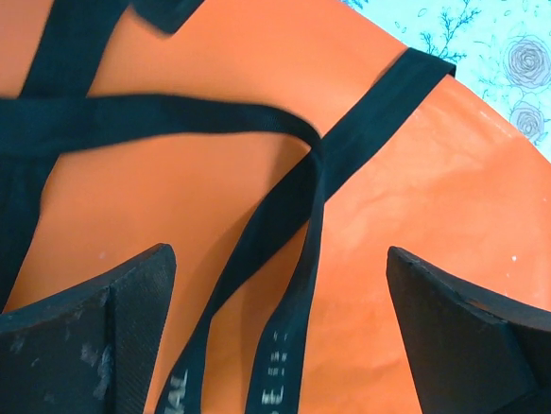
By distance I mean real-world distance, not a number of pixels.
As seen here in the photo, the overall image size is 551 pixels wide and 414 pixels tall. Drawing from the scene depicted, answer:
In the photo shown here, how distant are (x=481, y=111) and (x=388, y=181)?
0.068 m

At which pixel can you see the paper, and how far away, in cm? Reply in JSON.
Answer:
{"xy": [214, 206], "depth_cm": 18.6}

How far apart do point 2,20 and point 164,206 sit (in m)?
0.101

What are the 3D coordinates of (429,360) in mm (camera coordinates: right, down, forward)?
(44, 44, 106)

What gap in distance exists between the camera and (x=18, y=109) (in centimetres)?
15.7

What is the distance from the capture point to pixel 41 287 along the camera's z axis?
17.8 centimetres

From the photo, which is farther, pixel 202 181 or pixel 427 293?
pixel 202 181

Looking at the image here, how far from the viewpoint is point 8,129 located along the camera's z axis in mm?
158

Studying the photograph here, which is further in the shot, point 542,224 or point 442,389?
point 542,224

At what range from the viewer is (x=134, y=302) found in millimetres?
110

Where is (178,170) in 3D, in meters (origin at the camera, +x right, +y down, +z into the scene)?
(-0.048, -0.018, 0.182)

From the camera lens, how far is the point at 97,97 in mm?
165

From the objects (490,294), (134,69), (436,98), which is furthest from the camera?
(436,98)

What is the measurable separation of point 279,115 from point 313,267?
0.253 ft

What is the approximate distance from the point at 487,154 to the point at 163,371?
20.6 cm

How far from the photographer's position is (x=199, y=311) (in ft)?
0.610

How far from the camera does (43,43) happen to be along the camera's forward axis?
156 millimetres

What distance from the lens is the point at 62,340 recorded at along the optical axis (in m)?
0.075
